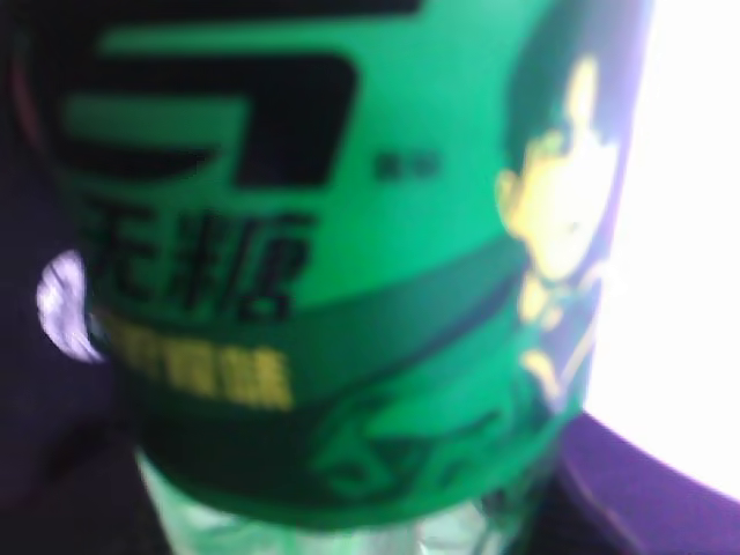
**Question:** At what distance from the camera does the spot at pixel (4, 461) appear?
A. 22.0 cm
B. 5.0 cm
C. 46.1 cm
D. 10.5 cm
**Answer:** A

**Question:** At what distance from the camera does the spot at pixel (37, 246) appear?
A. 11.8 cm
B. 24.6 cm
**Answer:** B

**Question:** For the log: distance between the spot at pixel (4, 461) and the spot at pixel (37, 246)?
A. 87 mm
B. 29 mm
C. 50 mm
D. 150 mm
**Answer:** A

